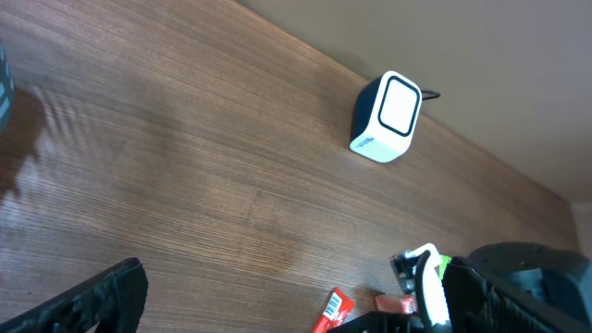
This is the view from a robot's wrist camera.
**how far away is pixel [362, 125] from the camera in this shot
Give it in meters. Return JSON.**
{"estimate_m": 0.472}

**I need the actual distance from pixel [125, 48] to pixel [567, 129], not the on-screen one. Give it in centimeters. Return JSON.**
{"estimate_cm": 80.1}

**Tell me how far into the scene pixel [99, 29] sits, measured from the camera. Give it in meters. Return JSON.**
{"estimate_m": 0.355}

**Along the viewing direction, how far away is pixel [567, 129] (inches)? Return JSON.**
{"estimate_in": 23.8}

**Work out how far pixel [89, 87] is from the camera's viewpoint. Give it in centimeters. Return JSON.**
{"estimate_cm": 33.0}

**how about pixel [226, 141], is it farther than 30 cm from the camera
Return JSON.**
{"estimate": true}

